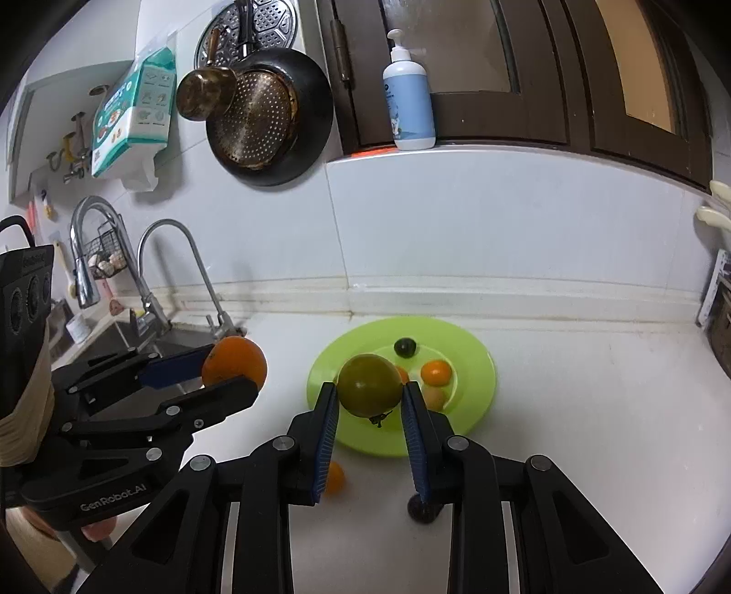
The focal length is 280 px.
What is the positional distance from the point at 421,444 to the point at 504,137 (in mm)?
426

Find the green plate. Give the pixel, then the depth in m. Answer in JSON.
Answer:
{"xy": [475, 361], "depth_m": 0.311}

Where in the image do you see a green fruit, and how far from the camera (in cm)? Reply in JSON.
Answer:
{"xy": [369, 386], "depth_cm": 10.7}

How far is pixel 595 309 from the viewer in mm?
338

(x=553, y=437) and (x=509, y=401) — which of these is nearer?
(x=553, y=437)

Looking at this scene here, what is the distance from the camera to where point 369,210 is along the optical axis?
0.380 meters

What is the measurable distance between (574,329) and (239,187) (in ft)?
1.905

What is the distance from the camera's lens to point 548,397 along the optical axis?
262 mm

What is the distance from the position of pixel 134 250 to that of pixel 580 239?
1.004 meters

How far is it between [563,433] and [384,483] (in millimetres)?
187

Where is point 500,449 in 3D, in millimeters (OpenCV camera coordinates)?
(126, 130, 227)

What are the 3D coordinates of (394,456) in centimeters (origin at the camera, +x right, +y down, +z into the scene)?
(2.2, 12.7, 23.0)

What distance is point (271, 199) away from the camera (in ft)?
1.330

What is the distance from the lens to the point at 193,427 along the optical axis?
96 millimetres

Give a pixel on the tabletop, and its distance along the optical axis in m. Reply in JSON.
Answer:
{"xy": [571, 411], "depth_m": 0.236}

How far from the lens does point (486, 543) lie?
3.9 centimetres

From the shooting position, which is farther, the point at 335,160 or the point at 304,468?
the point at 335,160

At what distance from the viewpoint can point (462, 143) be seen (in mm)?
341

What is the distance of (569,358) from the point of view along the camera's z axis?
0.982 ft
